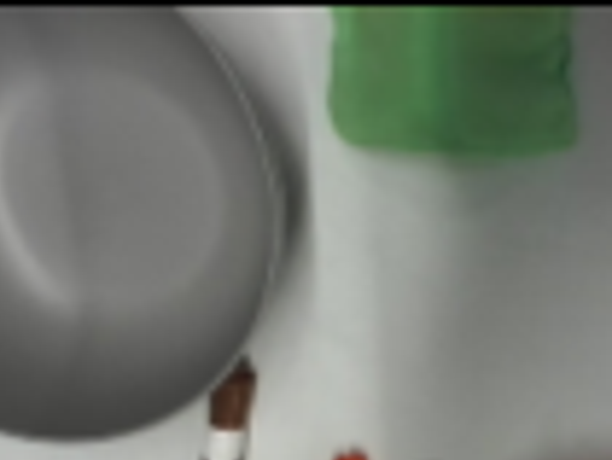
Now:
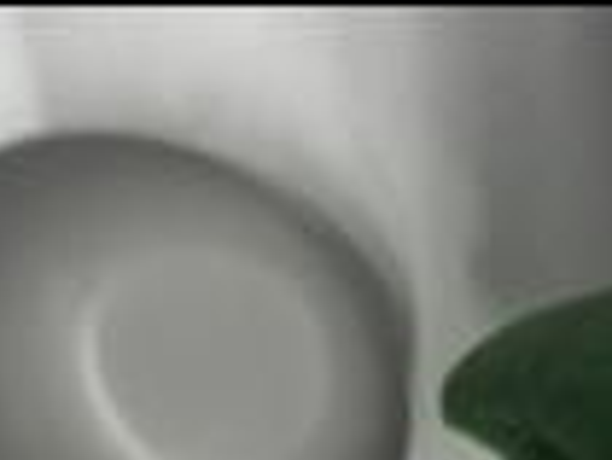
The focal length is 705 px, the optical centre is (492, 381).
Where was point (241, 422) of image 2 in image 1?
[130, 252]
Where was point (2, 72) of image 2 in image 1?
out of view
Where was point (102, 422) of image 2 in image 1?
out of view
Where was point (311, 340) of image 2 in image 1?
[199, 177]
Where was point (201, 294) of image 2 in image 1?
[94, 121]
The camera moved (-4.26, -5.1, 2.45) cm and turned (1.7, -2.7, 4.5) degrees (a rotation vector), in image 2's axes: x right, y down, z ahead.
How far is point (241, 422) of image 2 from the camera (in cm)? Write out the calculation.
In image 1: (130, 252)
Lens distortion: small
Corrected for the turn = (130, 252) rotated by (-1.7, 2.7, -4.5) degrees = (165, 303)
Parallax in y = 303 - 422 = -119 px
Pixels from centre = 303 - 381 = -78 px
Depth = (focal length * move down - pixels from centre * move ahead) / parallax = (705 * (-5.1) - (-78) * 2.45) / (-119) = (-3595.5 - (-191.1)) / (-119) = -3404.4 / (-119) = 28.6 cm
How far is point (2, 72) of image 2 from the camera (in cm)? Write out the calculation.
In image 1: out of view, so can't triangulate
Depth by eye ≈ 25.3 cm
